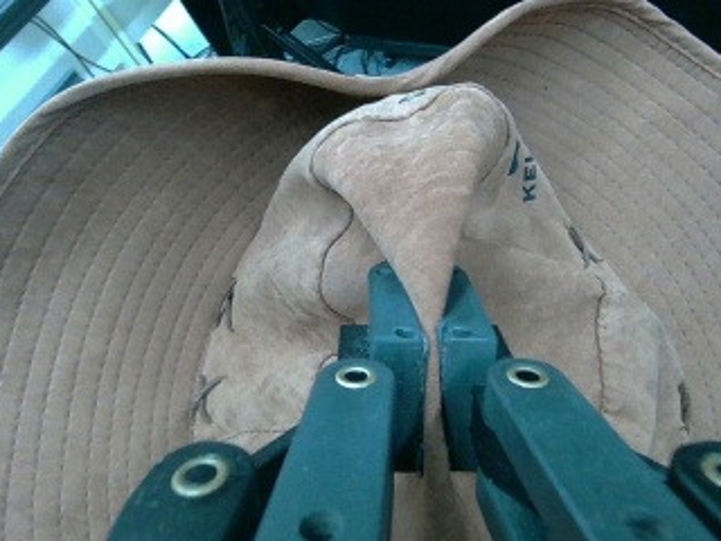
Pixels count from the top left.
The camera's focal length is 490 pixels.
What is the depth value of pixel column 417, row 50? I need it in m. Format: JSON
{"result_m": 1.44}

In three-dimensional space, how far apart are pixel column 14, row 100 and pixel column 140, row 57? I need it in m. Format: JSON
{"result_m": 0.34}

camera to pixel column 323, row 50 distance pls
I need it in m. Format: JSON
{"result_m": 1.52}

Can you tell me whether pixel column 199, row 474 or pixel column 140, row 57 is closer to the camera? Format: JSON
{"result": "pixel column 199, row 474"}

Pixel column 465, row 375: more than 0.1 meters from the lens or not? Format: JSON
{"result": false}

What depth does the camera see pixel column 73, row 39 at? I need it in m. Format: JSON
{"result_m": 1.24}

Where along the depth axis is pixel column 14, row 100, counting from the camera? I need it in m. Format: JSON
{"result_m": 1.24}

